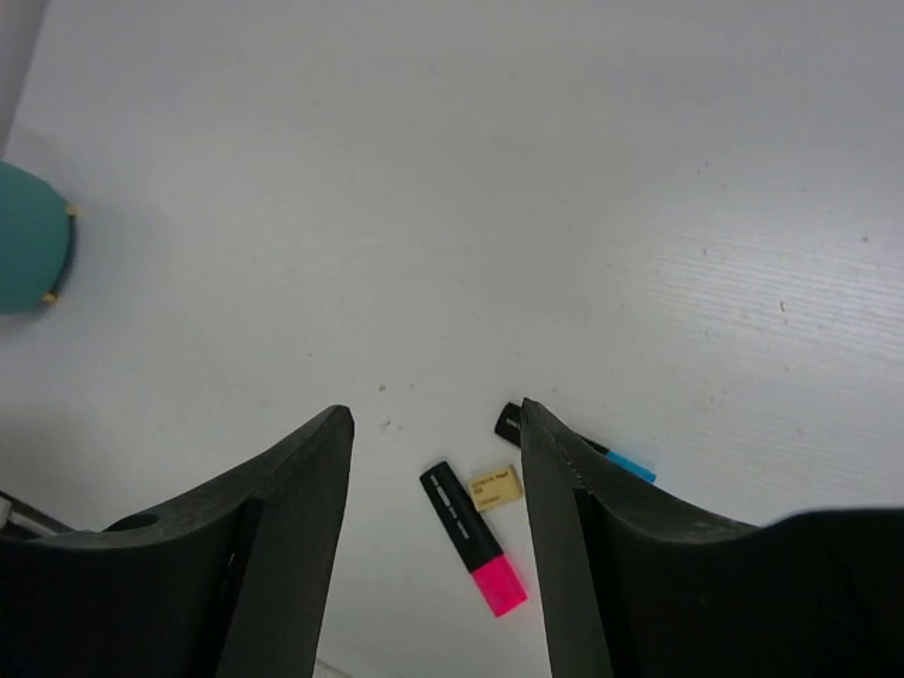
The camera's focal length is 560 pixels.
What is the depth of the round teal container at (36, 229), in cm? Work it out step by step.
True size ≈ 12.6 cm
Opposite edges: (36, 177), (36, 307)
Size in pixels = 307 - 177 = 130 px
Depth = focal length × true size / size in pixels = 560 × 12.6 / 130 = 54.3 cm
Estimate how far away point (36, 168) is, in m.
0.583
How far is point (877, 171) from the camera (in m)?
0.330
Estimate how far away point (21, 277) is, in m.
0.501
